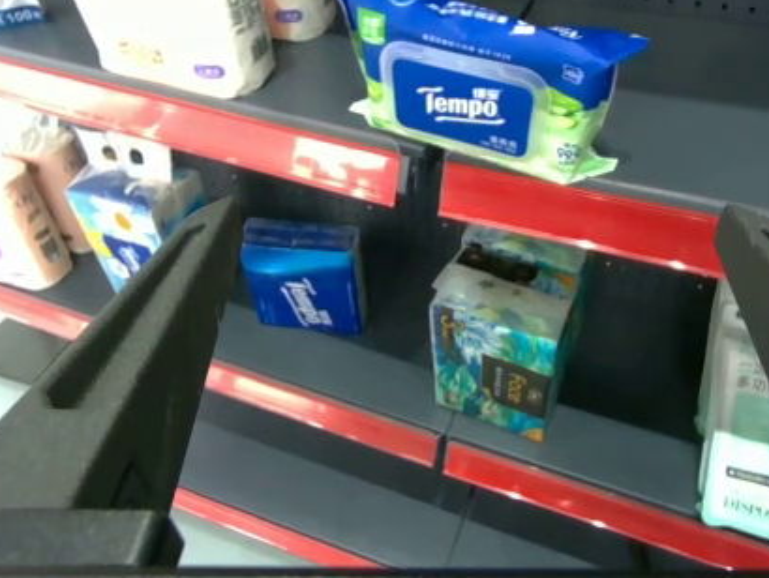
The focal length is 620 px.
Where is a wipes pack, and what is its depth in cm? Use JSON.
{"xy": [488, 83], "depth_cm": 35.9}
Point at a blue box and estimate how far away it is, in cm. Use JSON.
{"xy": [301, 258], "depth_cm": 66.6}
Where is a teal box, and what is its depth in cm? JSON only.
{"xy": [130, 211], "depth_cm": 64.4}
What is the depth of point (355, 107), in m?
0.44
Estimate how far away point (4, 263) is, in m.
0.76
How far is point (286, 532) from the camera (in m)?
0.83
